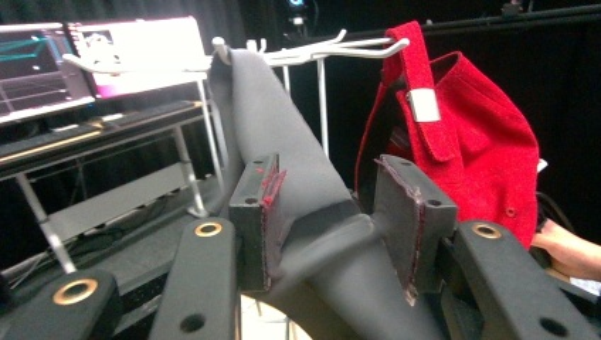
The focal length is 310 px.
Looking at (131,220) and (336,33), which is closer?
(336,33)

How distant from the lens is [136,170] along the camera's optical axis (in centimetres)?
208.5

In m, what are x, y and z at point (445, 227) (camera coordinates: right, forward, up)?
(0.036, 0.077, -0.014)

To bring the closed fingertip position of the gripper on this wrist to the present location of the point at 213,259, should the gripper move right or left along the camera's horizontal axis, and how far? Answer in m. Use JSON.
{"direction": "left", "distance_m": 0.027}

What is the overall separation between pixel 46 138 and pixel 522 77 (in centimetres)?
184.6

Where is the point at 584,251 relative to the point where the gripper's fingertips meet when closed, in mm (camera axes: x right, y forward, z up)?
(402, 330, -110)

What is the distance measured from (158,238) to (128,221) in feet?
1.241

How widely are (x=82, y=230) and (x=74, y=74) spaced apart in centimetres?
76.7

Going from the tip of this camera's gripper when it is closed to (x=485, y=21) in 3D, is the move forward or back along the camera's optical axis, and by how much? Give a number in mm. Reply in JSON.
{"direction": "forward", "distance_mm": 918}

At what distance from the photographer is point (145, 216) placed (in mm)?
2125

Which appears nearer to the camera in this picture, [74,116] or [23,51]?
[23,51]

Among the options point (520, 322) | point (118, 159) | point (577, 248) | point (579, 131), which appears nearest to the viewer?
point (520, 322)

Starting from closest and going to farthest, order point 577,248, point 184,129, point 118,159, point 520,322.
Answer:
point 520,322 → point 577,248 → point 118,159 → point 184,129

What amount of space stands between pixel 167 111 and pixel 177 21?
2.026 feet

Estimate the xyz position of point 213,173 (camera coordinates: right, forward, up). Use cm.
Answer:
(-74.9, 264.1, -2.5)

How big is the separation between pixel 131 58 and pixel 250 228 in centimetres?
178.3

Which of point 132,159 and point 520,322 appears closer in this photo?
point 520,322

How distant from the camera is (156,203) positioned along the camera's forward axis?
228.7 centimetres

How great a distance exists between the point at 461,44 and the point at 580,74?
0.382 meters

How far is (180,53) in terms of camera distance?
1.708 meters

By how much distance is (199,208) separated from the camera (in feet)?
6.576

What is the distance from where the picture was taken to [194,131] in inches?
94.98

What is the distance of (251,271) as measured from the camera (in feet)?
0.263

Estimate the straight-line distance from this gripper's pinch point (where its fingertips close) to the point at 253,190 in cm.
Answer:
3.8

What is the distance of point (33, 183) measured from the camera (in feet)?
5.348

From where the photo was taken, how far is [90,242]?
189.5 centimetres

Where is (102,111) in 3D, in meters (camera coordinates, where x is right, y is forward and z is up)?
(-1.049, 1.620, 0.315)
